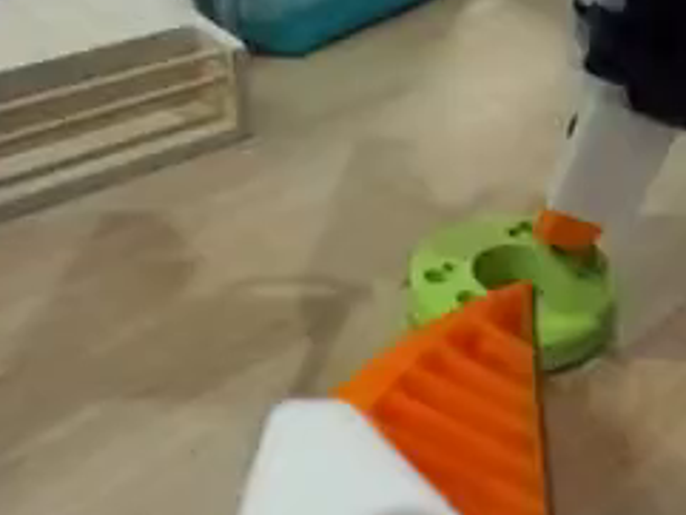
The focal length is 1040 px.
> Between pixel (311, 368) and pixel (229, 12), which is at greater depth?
pixel (229, 12)
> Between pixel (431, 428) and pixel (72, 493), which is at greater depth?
pixel (72, 493)
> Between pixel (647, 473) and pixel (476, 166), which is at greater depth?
pixel (476, 166)
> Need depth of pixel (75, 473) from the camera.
376 millimeters
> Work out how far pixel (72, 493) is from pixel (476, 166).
263 millimeters
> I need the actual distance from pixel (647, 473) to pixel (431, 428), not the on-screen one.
227 millimeters
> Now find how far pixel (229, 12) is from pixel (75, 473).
321 millimeters
